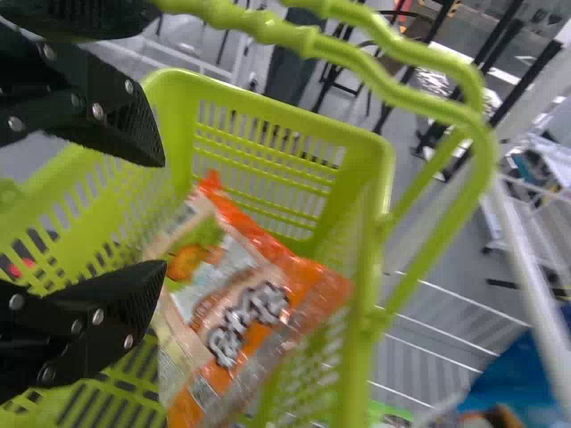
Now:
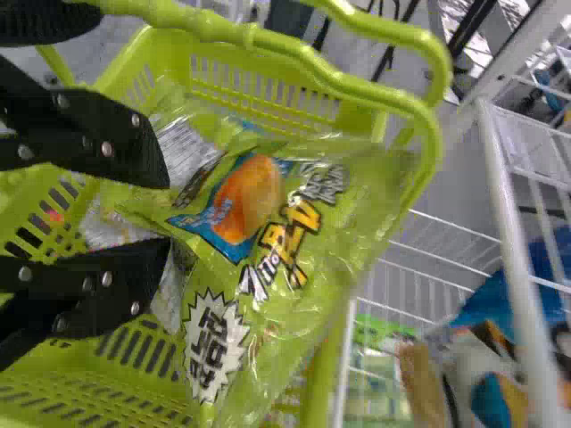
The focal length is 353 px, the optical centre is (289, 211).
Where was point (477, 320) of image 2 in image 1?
[487, 405]
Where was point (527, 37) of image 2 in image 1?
[528, 105]
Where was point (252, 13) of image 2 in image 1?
[251, 86]
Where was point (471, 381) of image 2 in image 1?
out of view
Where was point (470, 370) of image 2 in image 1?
out of view
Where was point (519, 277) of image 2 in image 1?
[554, 353]
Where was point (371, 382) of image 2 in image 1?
out of view
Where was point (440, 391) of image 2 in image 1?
out of view
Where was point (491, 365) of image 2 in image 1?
out of view
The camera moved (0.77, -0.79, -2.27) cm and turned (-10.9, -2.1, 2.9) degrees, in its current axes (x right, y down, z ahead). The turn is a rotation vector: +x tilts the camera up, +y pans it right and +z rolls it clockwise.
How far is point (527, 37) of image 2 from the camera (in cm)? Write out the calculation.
In image 1: (528, 105)
Lens distortion: small
Corrected for the turn = (528, 105) rotated by (10.9, 2.1, -2.9) degrees = (561, 8)
Shift in x = 561 - 527 = 34 px
Pixels from centre = 561 - 289 = 272 px
Depth = (focal length * move right - pixels from centre * move ahead) / shift = (353 * 0.77 - 272 * (-2.27)) / 34 = (271.81 - (-617.44)) / 34 = 889.25 / 34 = 26.2 cm
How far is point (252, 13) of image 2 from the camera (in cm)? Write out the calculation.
In image 1: (251, 86)
Lens distortion: small
Corrected for the turn = (251, 86) rotated by (10.9, 2.1, -2.9) degrees = (253, 7)
Shift in y = 7 - 13 = -6 px, too small to triangulate
Depth: about 201.2 cm
